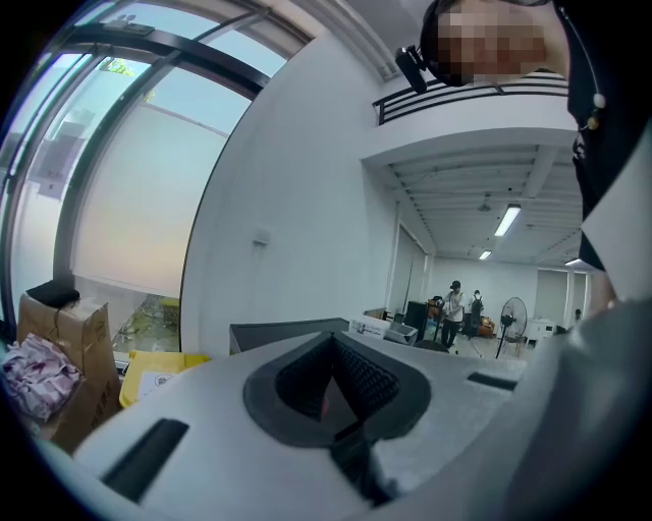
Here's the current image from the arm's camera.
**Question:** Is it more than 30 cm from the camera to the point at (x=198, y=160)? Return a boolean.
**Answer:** True

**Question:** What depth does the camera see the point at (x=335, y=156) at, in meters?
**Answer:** 1.207 m

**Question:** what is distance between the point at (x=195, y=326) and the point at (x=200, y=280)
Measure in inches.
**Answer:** 9.7 in

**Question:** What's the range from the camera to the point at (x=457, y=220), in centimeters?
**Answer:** 244.0 cm

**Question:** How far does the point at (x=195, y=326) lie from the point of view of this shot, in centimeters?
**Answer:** 61.1 cm

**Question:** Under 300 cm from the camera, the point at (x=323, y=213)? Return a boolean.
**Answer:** True

